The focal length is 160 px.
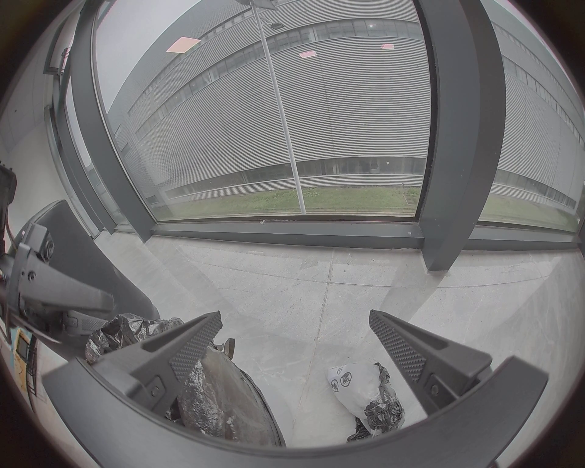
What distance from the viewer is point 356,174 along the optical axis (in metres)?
0.376

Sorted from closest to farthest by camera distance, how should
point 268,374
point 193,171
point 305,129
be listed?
point 268,374 → point 305,129 → point 193,171

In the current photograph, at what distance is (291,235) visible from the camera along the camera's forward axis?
47.3cm

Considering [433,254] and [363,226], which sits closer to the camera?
[433,254]

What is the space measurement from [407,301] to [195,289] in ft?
1.883

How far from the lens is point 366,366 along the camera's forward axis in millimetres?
192

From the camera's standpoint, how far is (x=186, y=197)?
0.631 m

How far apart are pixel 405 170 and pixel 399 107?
15.0cm

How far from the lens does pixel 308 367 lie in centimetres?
23.6

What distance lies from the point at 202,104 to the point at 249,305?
59.0 cm

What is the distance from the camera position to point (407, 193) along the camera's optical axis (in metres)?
0.353

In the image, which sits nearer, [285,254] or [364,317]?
[364,317]

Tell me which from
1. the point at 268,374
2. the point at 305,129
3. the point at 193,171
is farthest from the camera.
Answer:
the point at 193,171

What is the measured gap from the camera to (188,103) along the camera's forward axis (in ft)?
1.157

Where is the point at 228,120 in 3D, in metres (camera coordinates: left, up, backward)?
(0.179, 0.327, -0.371)

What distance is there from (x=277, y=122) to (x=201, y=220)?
0.549 m

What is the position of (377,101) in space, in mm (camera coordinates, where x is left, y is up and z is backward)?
(-185, 289, -250)

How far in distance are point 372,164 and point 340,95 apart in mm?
178

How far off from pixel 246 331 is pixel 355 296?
0.255 meters

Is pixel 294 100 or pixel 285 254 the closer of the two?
pixel 294 100

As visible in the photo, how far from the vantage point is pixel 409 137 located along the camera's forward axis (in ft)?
0.893

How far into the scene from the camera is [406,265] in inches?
13.39

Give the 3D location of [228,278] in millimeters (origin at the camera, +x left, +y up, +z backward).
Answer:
(186, -131, -441)
